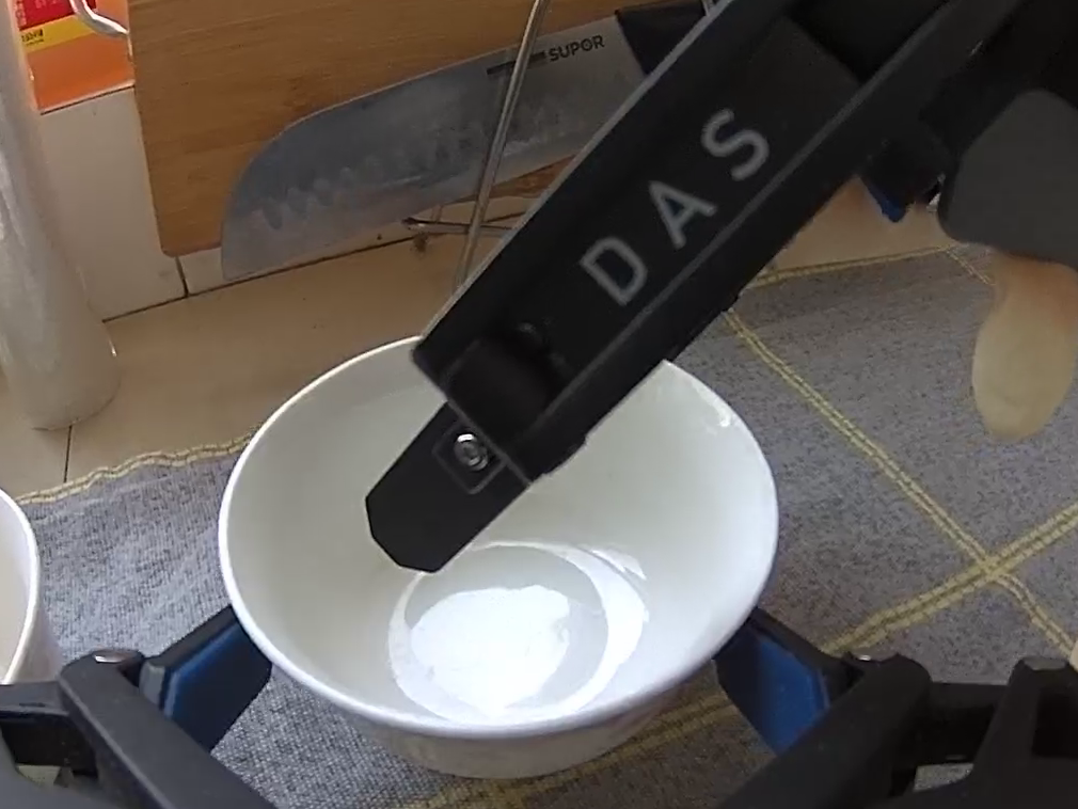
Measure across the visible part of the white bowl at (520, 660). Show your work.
Actual size ≈ 10.0 cm
Edge pixels: (218, 538), (762, 588)
Size in pixels = sqrt((762 - 218)^2 + (588 - 538)^2) = 546 px
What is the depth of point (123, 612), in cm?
20.5
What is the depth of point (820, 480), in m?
0.235
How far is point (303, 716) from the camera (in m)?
0.179
